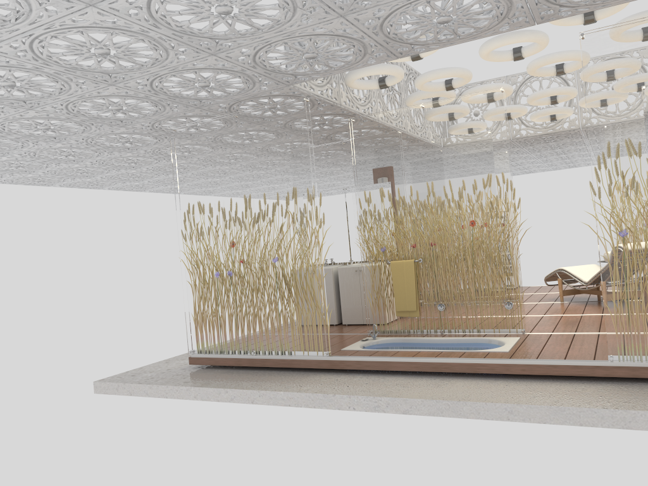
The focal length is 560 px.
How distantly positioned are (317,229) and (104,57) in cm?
246

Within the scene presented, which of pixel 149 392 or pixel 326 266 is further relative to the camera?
pixel 326 266

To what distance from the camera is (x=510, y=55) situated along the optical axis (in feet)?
20.5

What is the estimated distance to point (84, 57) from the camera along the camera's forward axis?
178 inches

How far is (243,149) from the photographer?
5962 millimetres

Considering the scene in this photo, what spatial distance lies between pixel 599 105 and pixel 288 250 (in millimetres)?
3076

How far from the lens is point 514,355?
195 inches

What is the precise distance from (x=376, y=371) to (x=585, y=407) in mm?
2067

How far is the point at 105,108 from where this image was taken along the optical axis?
607 centimetres

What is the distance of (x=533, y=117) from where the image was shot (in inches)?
386

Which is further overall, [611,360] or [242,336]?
[242,336]

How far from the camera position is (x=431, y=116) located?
6274 millimetres

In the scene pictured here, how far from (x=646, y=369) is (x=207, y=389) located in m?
3.81

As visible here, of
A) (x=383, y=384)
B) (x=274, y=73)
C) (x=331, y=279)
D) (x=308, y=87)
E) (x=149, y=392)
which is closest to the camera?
(x=383, y=384)

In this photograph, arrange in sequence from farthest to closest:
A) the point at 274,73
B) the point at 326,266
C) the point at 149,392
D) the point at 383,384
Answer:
the point at 326,266 > the point at 149,392 > the point at 274,73 > the point at 383,384

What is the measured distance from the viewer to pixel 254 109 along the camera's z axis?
588cm

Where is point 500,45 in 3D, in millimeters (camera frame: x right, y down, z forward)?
(1812, -2033, 5769)

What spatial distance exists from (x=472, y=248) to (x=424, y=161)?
1.11m

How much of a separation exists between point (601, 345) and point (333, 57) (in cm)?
354

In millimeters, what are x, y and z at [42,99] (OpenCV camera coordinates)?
(-2788, -1421, 5563)

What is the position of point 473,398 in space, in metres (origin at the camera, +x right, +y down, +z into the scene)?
(1.15, 1.20, 4.32)

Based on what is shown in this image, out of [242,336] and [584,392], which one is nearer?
[584,392]

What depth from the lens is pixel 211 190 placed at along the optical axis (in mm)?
6182
